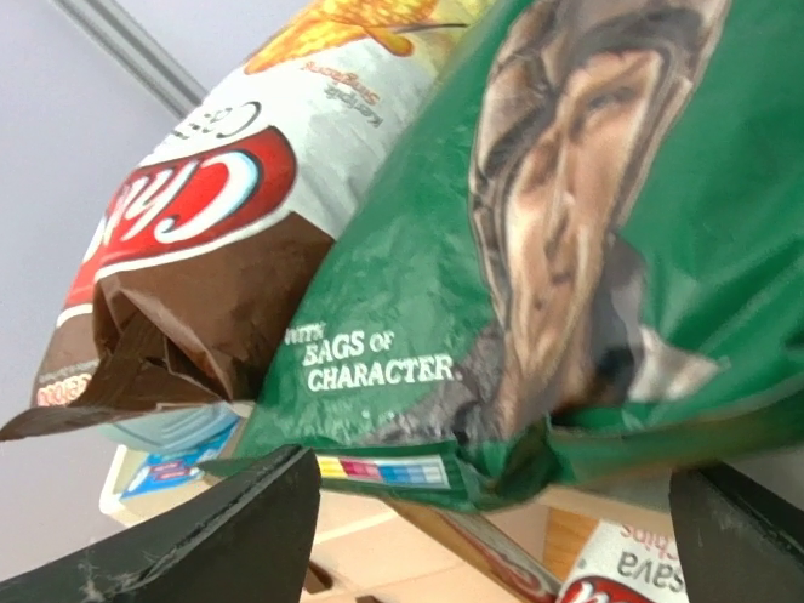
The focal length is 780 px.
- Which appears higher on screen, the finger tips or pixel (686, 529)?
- the finger tips
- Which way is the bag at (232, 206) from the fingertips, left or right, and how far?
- 77 mm left
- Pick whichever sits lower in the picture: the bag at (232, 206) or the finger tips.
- the finger tips
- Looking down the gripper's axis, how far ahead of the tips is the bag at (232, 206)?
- about 102 mm
